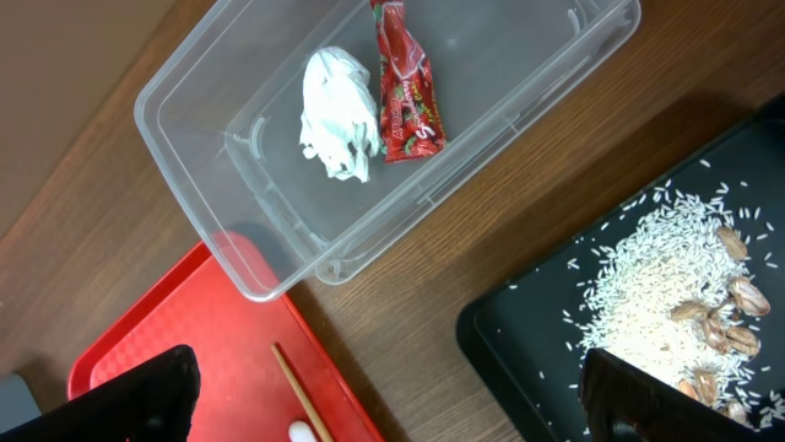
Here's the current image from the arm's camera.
If the image is split into two equal columns numbered 0 and 1 from the right, which holds the black tray near 513,332, column 1 or column 0?
column 0
Say someone nudges the black tray near 513,332 straight toward the middle of the picture. Would it slide right or left?
left
